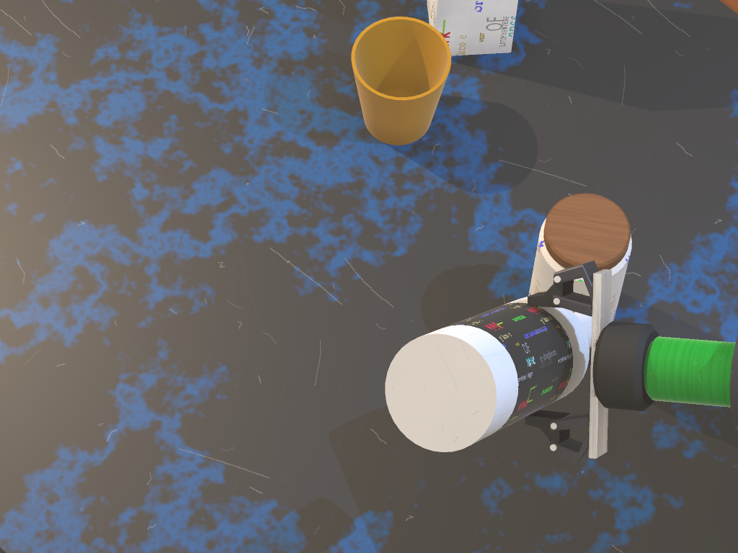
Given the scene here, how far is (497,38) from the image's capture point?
2.173 metres

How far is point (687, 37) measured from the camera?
86.98 inches

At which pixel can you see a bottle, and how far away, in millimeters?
(486, 373), 1494 millimeters

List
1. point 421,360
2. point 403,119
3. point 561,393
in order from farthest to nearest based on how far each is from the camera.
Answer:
point 403,119
point 561,393
point 421,360

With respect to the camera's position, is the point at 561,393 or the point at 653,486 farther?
the point at 653,486

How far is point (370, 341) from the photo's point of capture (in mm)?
2051

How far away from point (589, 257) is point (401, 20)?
307 millimetres

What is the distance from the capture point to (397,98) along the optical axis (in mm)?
2057

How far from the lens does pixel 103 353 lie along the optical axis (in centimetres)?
204.0

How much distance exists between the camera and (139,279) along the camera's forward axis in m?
2.074

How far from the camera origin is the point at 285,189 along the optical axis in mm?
2121

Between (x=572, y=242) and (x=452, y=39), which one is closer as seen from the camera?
(x=572, y=242)

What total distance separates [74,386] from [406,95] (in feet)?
1.342

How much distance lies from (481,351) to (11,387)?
64.5 cm

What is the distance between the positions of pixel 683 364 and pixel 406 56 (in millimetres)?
637

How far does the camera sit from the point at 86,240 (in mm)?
2092

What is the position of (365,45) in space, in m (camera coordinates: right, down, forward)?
(-0.003, -0.203, 2.101)

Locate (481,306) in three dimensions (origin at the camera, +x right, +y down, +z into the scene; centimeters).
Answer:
(9.8, 2.6, 207.0)
